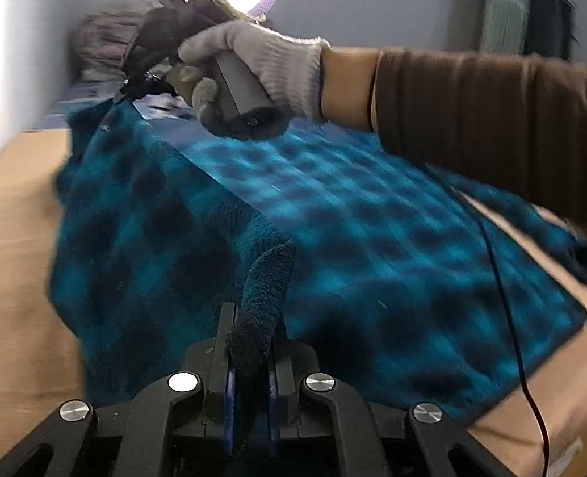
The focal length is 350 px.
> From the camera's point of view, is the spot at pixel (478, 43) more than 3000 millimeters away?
no
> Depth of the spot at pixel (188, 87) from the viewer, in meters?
The camera is 0.258 meters from the spot at pixel (188, 87).
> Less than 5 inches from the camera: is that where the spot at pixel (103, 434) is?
yes
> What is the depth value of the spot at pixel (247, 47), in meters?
I'd estimate 0.223 meters.
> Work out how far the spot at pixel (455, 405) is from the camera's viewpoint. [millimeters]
Approximately 201 millimeters.
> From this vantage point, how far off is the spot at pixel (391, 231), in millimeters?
About 335 millimeters from the camera.
